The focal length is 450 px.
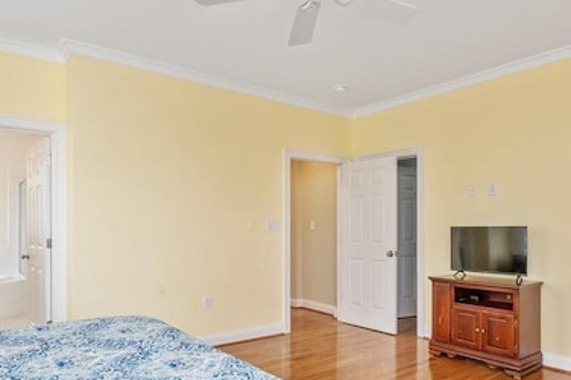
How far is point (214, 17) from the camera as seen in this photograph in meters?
3.27

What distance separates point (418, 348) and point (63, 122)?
3889 mm

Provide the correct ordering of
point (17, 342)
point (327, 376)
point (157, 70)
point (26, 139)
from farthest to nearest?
point (26, 139) > point (157, 70) > point (327, 376) > point (17, 342)

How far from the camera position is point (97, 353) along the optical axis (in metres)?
1.74

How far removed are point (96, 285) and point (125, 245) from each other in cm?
40

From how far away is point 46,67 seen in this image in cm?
399

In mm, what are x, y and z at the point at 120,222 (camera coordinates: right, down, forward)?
(-1430, 299, 3938)

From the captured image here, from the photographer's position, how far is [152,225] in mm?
4107

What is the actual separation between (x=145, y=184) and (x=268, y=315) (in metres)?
1.91

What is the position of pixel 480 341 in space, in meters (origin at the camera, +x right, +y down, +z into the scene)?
(1.68, 1.30, 3.66)

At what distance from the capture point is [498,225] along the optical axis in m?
4.08

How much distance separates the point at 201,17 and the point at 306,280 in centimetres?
426

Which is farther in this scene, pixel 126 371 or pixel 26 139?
pixel 26 139

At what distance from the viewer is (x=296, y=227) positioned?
6836 millimetres

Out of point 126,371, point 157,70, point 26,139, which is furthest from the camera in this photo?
point 26,139

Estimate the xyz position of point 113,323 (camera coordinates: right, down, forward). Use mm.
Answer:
(-889, 695, 2294)

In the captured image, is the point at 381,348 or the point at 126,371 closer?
the point at 126,371

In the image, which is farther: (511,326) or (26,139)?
(26,139)

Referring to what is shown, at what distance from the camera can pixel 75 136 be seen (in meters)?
3.79

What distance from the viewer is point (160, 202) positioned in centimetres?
417

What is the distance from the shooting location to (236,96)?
4765mm

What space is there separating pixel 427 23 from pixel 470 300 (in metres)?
2.38

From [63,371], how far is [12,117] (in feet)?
9.67
